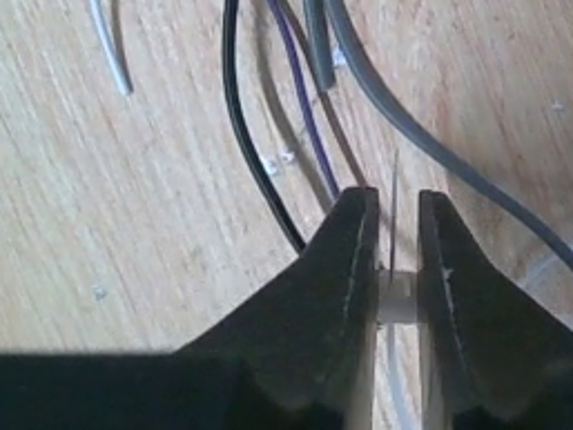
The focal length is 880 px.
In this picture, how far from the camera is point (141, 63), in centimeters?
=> It's roughly 19.0 cm from the lens.
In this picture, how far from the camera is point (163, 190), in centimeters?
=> About 19.7 cm from the camera.
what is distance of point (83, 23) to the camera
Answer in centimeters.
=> Somewhere near 19.2 cm.
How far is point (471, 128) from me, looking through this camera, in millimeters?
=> The depth is 171 mm.
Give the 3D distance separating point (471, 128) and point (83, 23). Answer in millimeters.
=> That's roughly 86 mm.
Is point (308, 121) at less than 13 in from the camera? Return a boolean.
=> True
